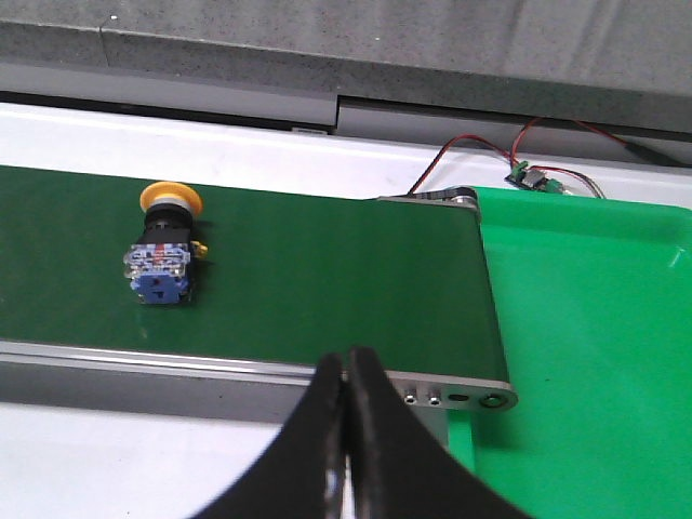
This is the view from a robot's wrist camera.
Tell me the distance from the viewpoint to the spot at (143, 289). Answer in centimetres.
30.4 cm
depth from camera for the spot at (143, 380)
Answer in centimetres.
31.2 cm
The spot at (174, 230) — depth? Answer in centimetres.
32.6 cm
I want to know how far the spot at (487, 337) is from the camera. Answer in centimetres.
31.9 cm
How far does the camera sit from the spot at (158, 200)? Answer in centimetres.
34.5 cm
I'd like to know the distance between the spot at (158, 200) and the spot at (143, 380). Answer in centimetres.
11.3 cm
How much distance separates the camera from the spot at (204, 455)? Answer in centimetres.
32.8 cm
